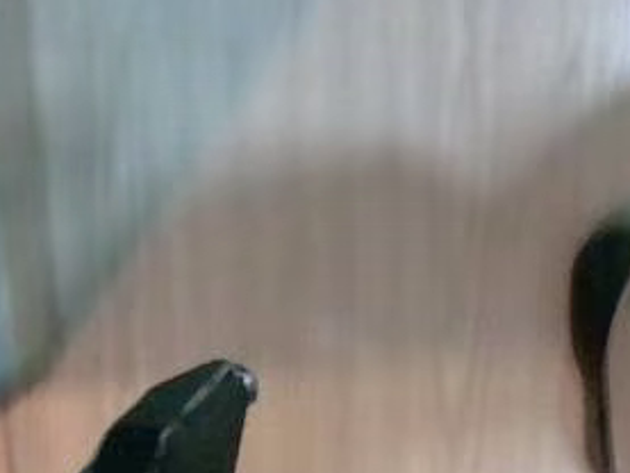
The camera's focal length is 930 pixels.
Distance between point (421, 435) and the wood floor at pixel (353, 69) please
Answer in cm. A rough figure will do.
26 cm.
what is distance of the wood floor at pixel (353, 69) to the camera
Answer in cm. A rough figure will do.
61 cm.
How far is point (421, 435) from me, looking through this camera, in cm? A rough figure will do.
65 cm.
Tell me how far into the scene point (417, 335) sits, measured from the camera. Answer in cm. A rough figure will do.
63 cm.
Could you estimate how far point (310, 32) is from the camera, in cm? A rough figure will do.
61 cm.
